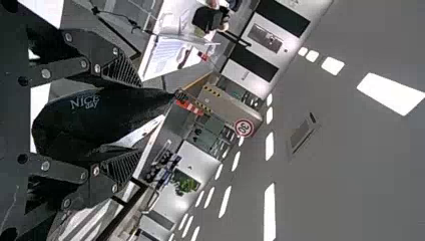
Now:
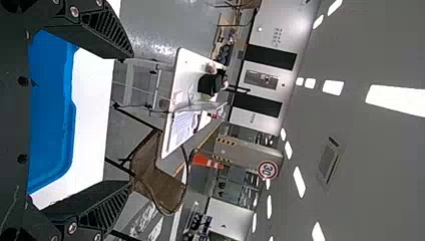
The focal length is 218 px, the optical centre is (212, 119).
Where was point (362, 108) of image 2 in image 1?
[350, 94]
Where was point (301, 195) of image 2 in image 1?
[267, 157]
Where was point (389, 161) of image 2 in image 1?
[354, 147]
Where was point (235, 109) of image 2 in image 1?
[230, 62]
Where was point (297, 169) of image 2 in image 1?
[271, 134]
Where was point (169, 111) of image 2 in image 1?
[153, 33]
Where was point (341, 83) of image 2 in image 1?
[341, 64]
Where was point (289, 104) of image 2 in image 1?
[284, 72]
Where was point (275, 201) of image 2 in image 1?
[242, 157]
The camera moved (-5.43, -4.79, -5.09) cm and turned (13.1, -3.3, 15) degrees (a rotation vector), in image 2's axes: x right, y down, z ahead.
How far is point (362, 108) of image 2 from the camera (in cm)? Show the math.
In image 1: (350, 94)
Lens distortion: small
Corrected for the turn = (350, 94) rotated by (-13.1, 3.3, -15) degrees = (360, 106)
Shift in x = 360 − 362 = -2 px, too small to triangulate
Depth by eye ≈ 328.8 cm
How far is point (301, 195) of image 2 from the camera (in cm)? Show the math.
In image 1: (267, 157)
Lens distortion: small
Corrected for the turn = (267, 157) rotated by (-13.1, 3.3, -15) degrees = (300, 193)
Shift in y = 193 − 195 = -2 px, too small to triangulate
Depth by eye ≈ 492.5 cm
